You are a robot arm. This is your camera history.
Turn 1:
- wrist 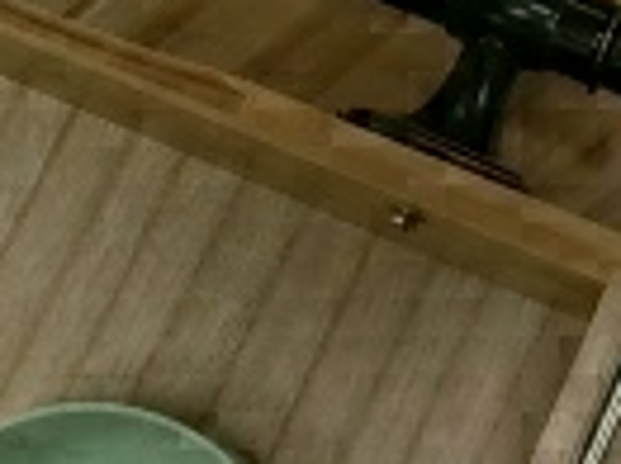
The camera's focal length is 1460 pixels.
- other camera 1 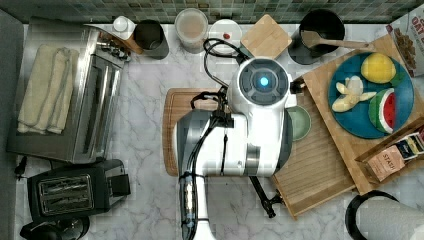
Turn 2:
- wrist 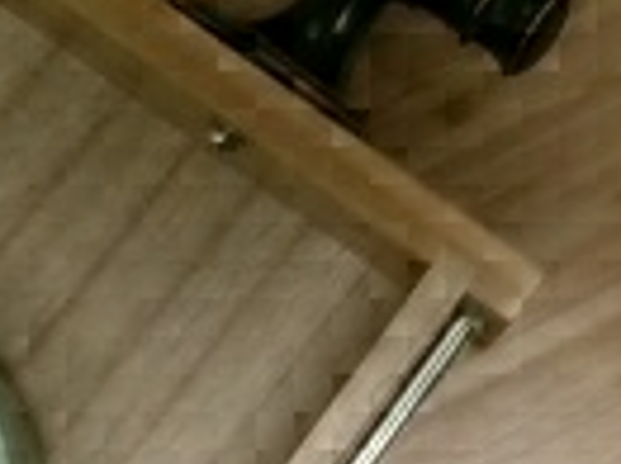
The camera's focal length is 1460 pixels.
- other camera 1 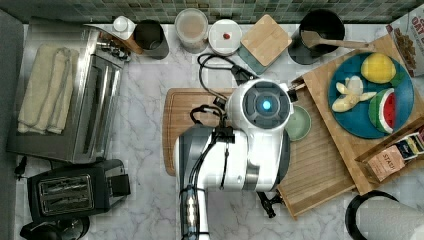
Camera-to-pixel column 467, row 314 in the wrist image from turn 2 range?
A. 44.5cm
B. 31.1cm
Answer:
B. 31.1cm
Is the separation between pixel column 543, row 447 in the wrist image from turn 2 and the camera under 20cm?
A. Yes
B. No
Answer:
B. No
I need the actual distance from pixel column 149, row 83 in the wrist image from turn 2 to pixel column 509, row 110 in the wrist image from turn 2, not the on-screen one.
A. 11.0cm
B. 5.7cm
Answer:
A. 11.0cm
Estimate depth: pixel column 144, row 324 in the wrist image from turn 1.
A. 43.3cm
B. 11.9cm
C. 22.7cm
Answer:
A. 43.3cm
